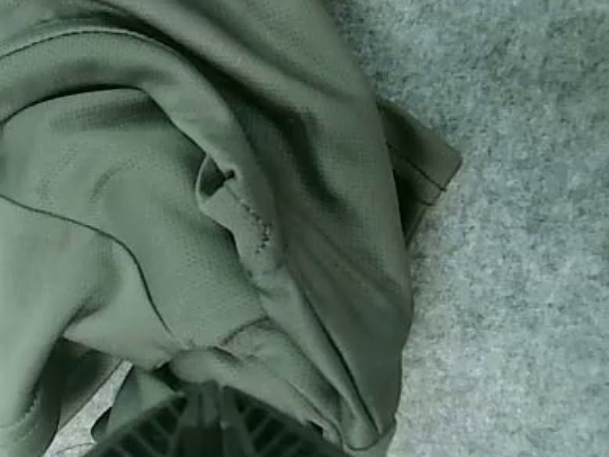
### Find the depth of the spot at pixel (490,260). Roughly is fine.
around 23 centimetres

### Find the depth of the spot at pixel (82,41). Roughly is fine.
around 19 centimetres

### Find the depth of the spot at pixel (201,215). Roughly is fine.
around 18 centimetres

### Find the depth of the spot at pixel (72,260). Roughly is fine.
around 19 centimetres

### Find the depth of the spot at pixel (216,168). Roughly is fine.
around 18 centimetres

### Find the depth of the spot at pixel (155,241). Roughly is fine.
around 18 centimetres

